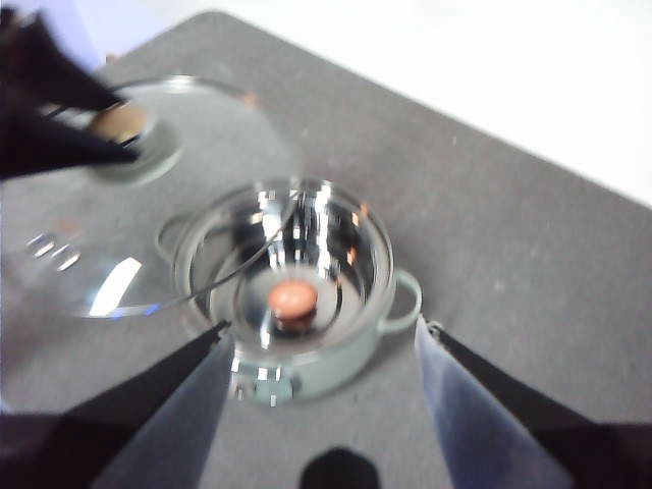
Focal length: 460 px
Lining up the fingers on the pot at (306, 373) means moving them 1.1 inches left and 8.3 inches down.
